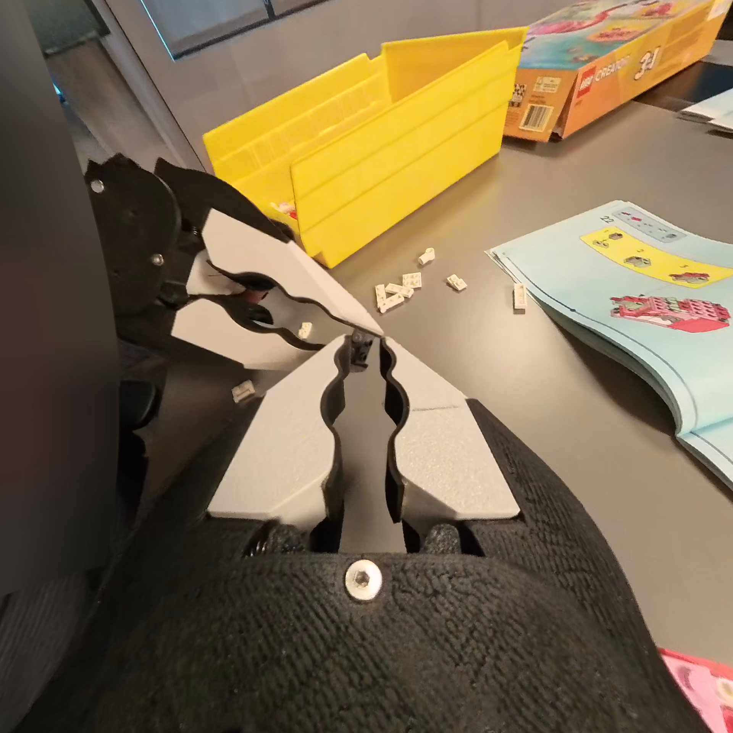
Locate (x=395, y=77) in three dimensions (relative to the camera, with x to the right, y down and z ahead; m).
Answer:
(0.040, -0.393, 0.418)

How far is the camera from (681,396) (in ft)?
0.482

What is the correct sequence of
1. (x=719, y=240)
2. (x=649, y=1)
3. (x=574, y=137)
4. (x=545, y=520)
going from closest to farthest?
(x=545, y=520) < (x=719, y=240) < (x=574, y=137) < (x=649, y=1)

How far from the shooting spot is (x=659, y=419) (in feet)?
0.530

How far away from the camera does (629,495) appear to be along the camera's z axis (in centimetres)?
14.6

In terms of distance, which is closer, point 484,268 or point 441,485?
point 441,485

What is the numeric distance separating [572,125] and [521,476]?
17.37 inches

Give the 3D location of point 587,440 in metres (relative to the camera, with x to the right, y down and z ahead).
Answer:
(0.118, 0.039, 0.164)

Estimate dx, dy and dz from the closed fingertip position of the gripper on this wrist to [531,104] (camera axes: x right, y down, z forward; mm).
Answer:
(183, -277, 188)

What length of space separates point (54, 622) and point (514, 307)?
364 millimetres

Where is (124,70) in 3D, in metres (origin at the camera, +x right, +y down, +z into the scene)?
(-1.370, -1.677, 1.742)

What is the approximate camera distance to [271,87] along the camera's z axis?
220.2 cm

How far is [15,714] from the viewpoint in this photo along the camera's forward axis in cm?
16.5

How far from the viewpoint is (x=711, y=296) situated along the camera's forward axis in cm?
17.4

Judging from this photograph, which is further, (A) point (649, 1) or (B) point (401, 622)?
(A) point (649, 1)

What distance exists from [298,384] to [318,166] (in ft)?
0.697

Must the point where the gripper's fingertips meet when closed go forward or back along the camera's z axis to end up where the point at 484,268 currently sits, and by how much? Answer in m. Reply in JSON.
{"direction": "forward", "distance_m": 0.107}

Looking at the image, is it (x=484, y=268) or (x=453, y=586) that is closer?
(x=453, y=586)

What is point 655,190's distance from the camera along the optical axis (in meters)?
0.266

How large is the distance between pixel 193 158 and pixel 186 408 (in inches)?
111.64

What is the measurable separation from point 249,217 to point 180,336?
70 mm

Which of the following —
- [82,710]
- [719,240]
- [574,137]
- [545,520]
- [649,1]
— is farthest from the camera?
[649,1]

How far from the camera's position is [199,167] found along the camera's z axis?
2.348 metres

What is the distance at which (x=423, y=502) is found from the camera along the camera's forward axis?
0.223 ft

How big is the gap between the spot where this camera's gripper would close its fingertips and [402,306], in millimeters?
114

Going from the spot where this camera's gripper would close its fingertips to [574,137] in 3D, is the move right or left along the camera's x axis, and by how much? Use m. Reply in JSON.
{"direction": "right", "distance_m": 0.237}

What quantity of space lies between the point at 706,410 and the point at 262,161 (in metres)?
0.469
